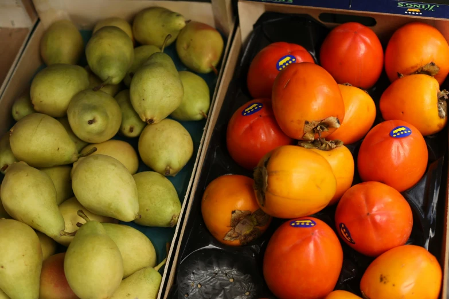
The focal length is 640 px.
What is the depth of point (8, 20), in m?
0.885
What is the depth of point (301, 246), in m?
0.595
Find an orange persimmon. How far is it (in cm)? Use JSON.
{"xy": [293, 182], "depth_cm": 58.0}
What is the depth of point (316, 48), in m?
0.805
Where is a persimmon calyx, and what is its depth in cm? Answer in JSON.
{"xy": [246, 225], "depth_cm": 64.8}
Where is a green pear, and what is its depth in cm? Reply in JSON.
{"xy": [156, 89], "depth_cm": 69.6}
